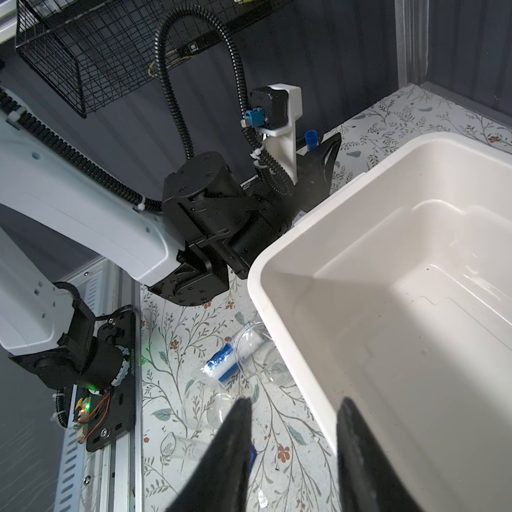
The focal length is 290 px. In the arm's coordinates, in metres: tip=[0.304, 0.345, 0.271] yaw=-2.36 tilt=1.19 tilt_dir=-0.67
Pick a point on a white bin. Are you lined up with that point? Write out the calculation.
White bin: pixel (475, 295)
Spot straight below the gripper: (370, 477)
Error right in the picture ≈ 0.154 m
Error up in the picture ≈ 0.156 m
Picture right, in the arm's axes = (cos(yaw), sin(yaw)) = (cos(-2.36), sin(-2.36)) = (-0.710, -0.704)
Picture up, in the arm's axes = (-sin(yaw), cos(yaw)) = (0.704, -0.710)
Move = error right × picture right + error up × picture up = 0.154 × (-0.710, -0.704) + 0.156 × (0.704, -0.710) = (0.000, -0.219) m
Goal = tip + move = (0.304, 0.345) + (0.000, -0.219) = (0.304, 0.126) m
Distance to move = √(0.000² + (-0.219)²) = 0.219 m
Lined up (within 0.02 m)? 0.219 ≥ 0.02, so no
